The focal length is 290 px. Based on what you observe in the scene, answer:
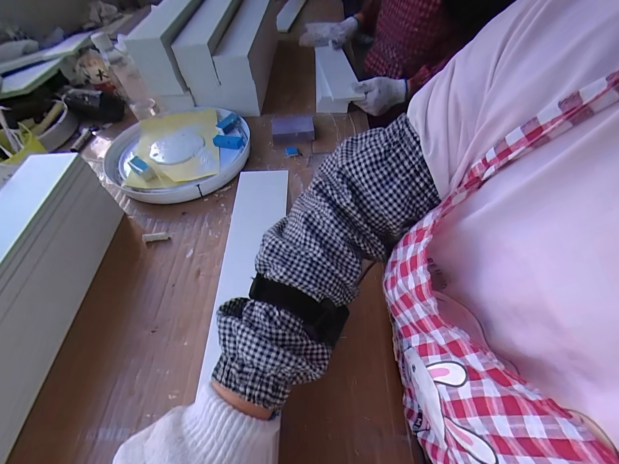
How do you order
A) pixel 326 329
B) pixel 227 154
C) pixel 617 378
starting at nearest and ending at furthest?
pixel 617 378
pixel 326 329
pixel 227 154

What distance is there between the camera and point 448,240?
20.6 centimetres

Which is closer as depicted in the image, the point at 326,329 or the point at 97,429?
the point at 326,329

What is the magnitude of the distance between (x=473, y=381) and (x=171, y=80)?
2.687ft

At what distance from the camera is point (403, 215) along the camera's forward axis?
0.802ft

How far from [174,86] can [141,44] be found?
0.10m

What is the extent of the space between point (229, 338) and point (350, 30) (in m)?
1.05

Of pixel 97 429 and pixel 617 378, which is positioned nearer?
pixel 617 378

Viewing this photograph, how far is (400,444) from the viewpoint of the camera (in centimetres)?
33.9

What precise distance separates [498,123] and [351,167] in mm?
107

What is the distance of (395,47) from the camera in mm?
785

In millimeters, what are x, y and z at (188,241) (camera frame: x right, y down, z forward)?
(-221, 18, 523)

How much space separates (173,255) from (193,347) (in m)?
0.17

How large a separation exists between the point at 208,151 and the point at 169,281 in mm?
311

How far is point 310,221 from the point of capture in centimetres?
26.5

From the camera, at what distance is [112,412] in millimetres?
375

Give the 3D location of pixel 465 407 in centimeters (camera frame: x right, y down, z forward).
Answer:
(10.2, 11.5, 18.8)

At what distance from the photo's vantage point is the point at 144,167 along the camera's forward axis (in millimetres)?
583

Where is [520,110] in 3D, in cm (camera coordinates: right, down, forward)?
(12.3, -7.1, 16.9)

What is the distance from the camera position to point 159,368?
1.297 ft

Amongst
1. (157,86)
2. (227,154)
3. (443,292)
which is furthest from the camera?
(157,86)

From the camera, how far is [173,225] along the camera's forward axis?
1.825 feet

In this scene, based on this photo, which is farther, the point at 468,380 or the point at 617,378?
the point at 468,380
